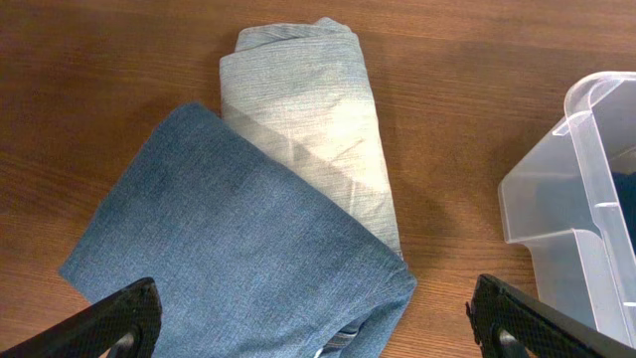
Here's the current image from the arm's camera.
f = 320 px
Q1. Hey, is the dark garment @ <274, 273> within 0.3 meters of your fingertips right now? Yes or no?
A1. yes

